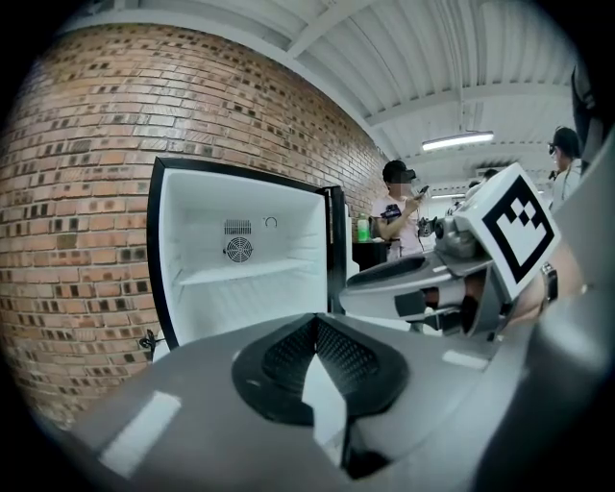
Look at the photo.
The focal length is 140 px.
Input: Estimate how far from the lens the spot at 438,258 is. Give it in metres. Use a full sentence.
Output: The spot at 438,258 sits 0.105 metres from the camera.
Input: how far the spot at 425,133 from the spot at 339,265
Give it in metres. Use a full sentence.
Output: distance from the spot at 425,133 to the spot at 339,265 is roughly 3.125 metres
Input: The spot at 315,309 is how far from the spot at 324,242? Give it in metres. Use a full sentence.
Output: In the real scene, the spot at 324,242 and the spot at 315,309 are separated by 0.221 metres, point to point.
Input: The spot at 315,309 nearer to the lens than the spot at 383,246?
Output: Yes.
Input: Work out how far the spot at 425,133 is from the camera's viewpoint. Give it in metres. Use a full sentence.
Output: From the viewpoint of this photo, the spot at 425,133 is 1.786 metres away.
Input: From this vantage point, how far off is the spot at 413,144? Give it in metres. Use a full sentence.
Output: The camera depth at the spot at 413,144 is 2.195 metres.
